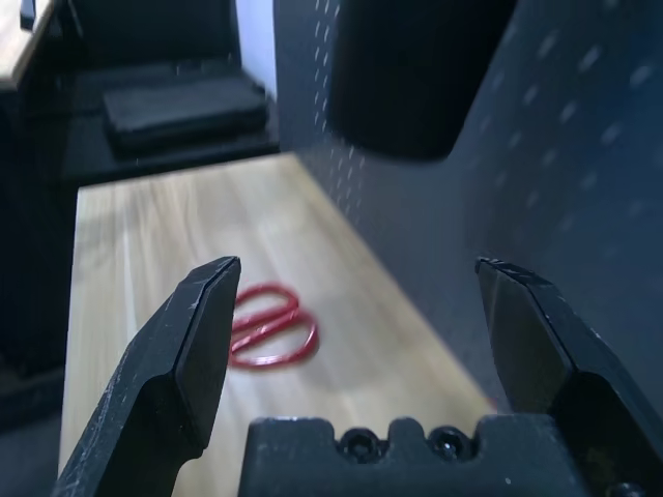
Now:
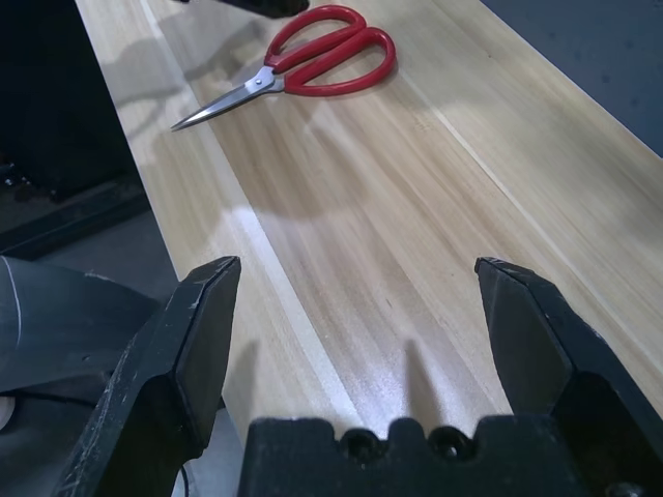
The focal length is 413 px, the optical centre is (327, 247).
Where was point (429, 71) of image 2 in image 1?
[345, 353]
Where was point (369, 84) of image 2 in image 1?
[292, 360]
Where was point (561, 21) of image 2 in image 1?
[452, 329]
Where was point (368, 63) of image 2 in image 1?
[294, 340]
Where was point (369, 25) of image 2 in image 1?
[301, 305]
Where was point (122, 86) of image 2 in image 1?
[81, 337]
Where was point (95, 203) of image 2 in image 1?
[58, 386]
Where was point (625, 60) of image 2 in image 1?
[496, 377]
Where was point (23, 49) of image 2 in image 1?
[39, 247]
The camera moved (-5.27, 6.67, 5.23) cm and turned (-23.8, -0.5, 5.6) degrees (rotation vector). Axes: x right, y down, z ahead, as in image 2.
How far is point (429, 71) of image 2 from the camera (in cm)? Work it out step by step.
Same point in image 1: (345, 353)
Lens distortion: small
With the camera's turn undone = (345, 353) rotated by (23.8, 0.5, -5.6) degrees = (350, 176)
Disparity in y = 176 - 71 = 105 px
Pixels from centre = 176 - 247 = -71 px
Depth = (focal length * move down - pixels from centre * move ahead) / disparity = (413 * 6.67 - (-71) * 5.23) / 105 = (2754.71 - (-371.33)) / 105 = 3126.04 / 105 = 29.8 cm
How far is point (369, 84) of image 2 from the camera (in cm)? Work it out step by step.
Same point in image 1: (292, 360)
Lens distortion: small
With the camera's turn undone = (292, 360) rotated by (23.8, 0.5, -5.6) degrees = (299, 188)
Disparity in y = 188 - 84 = 104 px
Pixels from centre = 188 - 247 = -59 px
Depth = (focal length * move down - pixels from centre * move ahead) / disparity = (413 * 6.67 - (-59) * 5.23) / 104 = (2754.71 - (-308.57)) / 104 = 3063.28 / 104 = 29.5 cm
